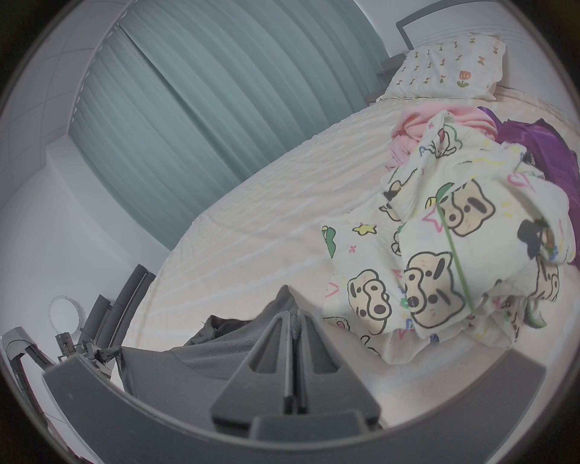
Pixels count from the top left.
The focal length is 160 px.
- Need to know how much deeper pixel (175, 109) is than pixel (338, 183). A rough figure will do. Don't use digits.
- Twenty-four inches.
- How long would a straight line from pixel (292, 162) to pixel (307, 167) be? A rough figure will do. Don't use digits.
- Eight inches.
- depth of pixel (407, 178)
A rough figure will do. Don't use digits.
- Four inches.
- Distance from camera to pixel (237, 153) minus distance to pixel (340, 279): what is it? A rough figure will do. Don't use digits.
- Forty-three inches.
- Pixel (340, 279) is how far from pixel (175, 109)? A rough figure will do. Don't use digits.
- Sixty-seven inches.
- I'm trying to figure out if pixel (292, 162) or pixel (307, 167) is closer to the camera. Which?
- Pixel (307, 167).
